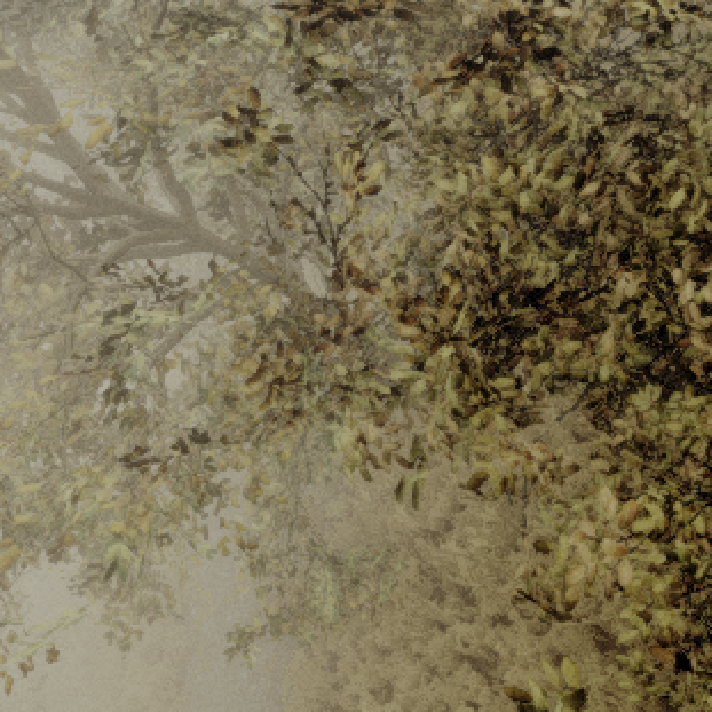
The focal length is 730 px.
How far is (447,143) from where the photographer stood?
5.20 metres

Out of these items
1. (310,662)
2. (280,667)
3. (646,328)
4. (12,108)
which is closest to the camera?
(646,328)

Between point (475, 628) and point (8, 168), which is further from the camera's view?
point (475, 628)

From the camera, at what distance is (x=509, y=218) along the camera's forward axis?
3.91m

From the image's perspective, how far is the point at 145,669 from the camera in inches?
613

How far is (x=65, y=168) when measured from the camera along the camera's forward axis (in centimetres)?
1955

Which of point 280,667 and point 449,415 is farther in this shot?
point 280,667

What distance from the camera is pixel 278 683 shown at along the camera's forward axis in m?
12.4

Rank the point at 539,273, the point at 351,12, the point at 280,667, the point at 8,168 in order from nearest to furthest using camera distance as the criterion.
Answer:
the point at 351,12
the point at 539,273
the point at 8,168
the point at 280,667

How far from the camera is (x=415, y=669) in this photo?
9664 millimetres

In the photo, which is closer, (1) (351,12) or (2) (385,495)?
(1) (351,12)

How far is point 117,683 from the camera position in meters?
16.2

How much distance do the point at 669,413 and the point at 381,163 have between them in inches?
79.4

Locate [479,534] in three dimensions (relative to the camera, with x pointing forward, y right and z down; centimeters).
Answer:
(953, 165, 231)

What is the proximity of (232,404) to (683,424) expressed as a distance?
4935 mm

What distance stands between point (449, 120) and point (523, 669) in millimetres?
5795

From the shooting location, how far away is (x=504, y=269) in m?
4.07

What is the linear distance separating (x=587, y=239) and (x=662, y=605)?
7.63 feet

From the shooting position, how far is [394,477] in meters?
12.4

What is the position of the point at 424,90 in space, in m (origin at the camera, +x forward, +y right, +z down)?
(3.69, 0.36, -1.36)

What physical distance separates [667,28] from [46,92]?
6712mm

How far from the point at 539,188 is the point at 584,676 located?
19.1 feet

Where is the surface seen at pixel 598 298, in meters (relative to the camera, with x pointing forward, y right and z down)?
(4.00, 1.37, -0.32)
